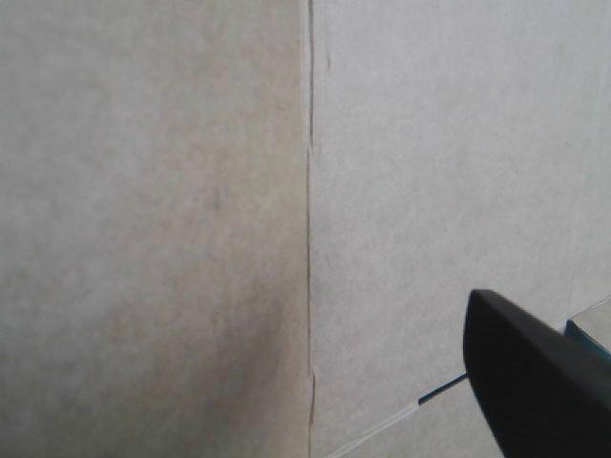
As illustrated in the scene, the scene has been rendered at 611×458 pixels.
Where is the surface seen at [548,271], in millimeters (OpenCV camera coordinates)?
(128, 34, 248)

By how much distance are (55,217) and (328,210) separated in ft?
0.251

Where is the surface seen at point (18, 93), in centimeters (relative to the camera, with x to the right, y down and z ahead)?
(-5.5, -2.2, 9.2)

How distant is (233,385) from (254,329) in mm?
18

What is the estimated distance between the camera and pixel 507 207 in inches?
8.20

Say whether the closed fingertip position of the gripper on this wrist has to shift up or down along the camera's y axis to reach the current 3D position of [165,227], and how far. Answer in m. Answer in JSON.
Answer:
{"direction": "up", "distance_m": 0.026}

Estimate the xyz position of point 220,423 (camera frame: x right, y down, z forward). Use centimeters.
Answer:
(-2.5, 6.7, 14.6)

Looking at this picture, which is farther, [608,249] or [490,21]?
[608,249]

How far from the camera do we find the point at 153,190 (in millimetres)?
112

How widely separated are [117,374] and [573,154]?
22.0cm

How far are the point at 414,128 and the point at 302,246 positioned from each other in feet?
0.187

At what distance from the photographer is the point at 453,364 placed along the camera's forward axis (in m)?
0.220

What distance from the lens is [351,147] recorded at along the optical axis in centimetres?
14.7

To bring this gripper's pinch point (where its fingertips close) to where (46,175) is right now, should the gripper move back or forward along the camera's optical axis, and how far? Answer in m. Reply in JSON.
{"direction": "back", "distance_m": 0.021}

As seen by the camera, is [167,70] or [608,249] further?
[608,249]

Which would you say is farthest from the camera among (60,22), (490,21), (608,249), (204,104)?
(608,249)

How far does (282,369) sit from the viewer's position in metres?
0.157

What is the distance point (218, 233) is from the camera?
0.126 meters

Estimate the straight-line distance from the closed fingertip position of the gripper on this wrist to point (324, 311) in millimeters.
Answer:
41

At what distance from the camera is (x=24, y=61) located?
0.299 ft

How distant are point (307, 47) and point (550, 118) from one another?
0.441 ft

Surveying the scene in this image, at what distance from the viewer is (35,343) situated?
10.8cm

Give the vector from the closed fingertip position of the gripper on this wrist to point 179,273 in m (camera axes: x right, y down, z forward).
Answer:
(-0.033, -0.014, 0.003)

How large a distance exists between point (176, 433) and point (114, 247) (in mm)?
63

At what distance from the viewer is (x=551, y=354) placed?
8.5 cm

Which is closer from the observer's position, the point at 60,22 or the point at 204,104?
the point at 60,22

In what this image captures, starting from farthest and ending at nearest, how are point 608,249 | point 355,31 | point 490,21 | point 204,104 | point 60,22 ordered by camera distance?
point 608,249 > point 490,21 > point 355,31 > point 204,104 > point 60,22
